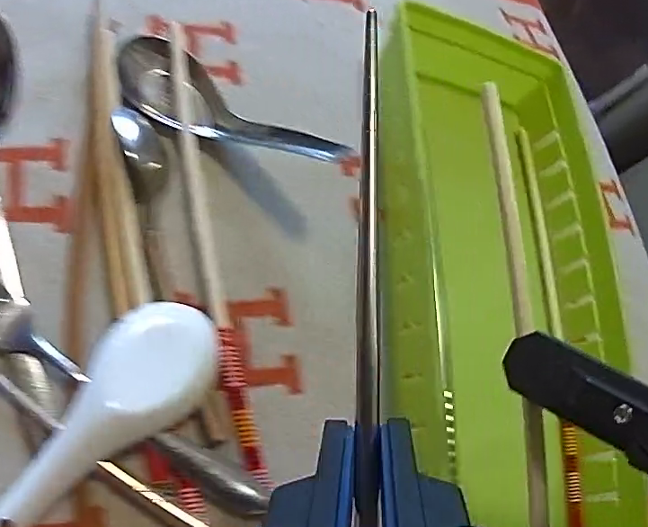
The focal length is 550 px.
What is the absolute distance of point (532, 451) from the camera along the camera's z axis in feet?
0.469

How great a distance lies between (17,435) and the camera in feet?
0.564

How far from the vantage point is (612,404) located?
0.121 meters

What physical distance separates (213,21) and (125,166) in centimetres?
10.8

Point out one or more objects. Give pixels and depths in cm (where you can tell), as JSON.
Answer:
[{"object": "white ceramic spoon", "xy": [123, 394], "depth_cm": 17.3}, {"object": "metal chopstick", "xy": [368, 223]}, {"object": "long green tray", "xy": [411, 223], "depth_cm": 23.0}]

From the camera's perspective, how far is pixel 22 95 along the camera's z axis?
0.713ft

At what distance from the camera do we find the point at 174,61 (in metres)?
0.238

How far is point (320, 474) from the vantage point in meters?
0.098

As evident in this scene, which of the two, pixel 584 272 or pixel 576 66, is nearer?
pixel 584 272

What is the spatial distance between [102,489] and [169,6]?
233mm

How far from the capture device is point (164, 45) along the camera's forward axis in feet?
0.797

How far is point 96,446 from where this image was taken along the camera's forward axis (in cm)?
16.7

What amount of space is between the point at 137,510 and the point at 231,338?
76mm

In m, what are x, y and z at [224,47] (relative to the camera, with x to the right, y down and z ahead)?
(-0.053, -0.111, 0.267)

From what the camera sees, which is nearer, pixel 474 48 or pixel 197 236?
pixel 197 236

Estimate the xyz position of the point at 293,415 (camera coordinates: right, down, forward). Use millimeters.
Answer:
(-13, 60, 215)

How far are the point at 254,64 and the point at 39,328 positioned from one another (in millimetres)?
166

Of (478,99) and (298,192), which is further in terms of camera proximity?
(478,99)
